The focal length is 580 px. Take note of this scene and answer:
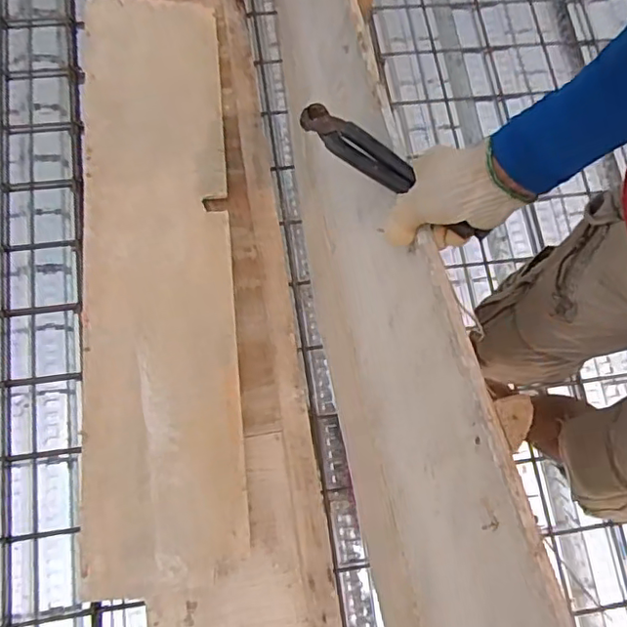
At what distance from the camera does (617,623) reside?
1.090 meters

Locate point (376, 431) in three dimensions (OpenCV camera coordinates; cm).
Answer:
(8.5, 16.0, 77.0)

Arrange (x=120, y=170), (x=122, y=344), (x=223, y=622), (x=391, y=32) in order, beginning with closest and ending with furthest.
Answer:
(x=223, y=622)
(x=122, y=344)
(x=120, y=170)
(x=391, y=32)

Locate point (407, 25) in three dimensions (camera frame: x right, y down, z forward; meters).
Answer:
(0.251, -0.764, 1.569)

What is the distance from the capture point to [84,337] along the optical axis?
1.126m

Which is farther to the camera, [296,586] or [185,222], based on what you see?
[185,222]

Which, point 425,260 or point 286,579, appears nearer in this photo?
point 425,260

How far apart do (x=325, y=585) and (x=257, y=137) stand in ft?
3.095

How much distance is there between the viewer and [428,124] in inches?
58.41

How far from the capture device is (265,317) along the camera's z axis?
1194mm

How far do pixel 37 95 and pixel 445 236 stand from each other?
1.300 meters

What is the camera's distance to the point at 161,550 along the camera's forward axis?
3.333 ft

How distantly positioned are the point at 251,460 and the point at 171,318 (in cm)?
32.8

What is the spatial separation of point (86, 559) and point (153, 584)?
4.96 inches

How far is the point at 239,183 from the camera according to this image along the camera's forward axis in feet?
4.229

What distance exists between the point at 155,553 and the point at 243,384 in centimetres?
34.5

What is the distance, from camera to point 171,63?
138.6 cm

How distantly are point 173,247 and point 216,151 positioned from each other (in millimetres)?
249

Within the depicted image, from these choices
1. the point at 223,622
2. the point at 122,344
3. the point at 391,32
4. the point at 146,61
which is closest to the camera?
the point at 223,622

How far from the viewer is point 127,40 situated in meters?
1.401

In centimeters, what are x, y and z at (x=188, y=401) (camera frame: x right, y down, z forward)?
(-24.2, 17.1, 110.6)

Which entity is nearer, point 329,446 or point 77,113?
point 329,446

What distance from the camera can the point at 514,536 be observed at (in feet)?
1.539
